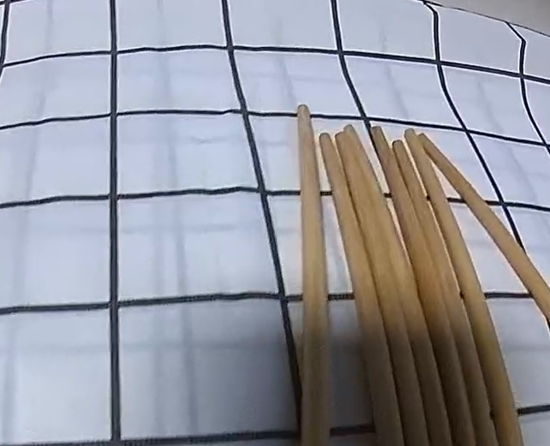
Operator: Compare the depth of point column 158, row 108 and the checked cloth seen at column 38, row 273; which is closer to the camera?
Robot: The checked cloth seen at column 38, row 273.
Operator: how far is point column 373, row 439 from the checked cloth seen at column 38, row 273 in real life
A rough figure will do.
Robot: 103 mm.
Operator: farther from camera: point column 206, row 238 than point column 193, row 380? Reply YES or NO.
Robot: YES.
